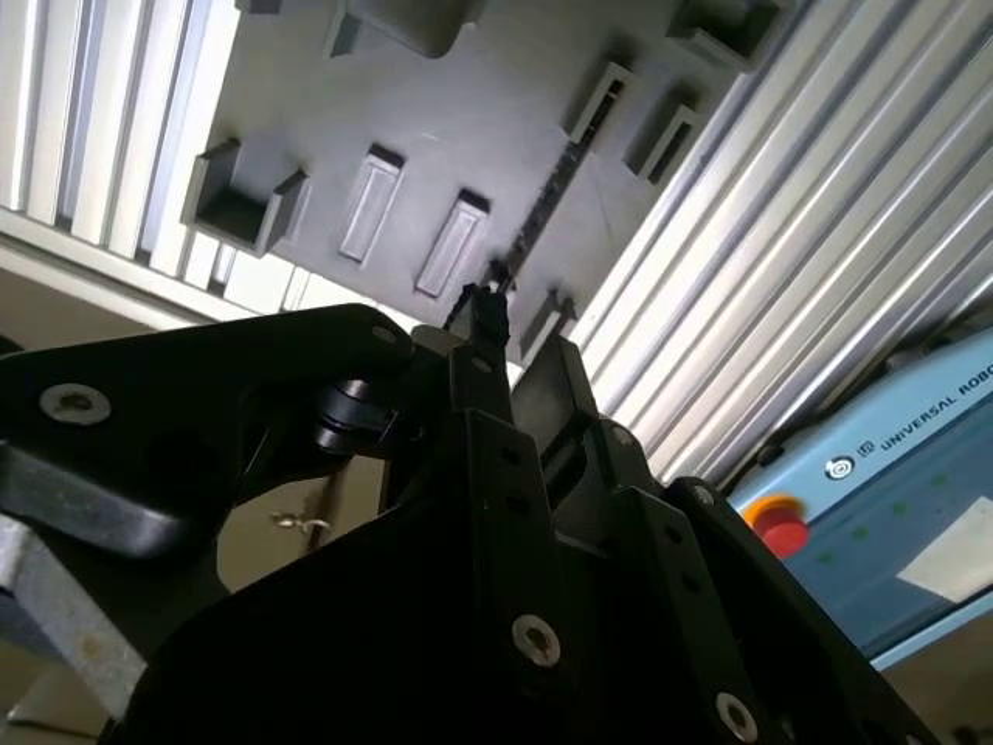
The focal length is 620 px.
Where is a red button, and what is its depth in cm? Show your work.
Position in the image: (781, 528)
Opposite edges: (767, 511), (800, 550)
Size in the image = √((800 - 767)² + (550 - 511)²) = 51 px
True size ≈ 3.0 cm
Depth = focal length × true size / size in the image = 620 × 3.0 / 51 = 36.5 cm
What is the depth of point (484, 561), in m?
0.069
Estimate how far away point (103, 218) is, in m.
0.314
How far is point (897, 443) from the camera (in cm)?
34.6
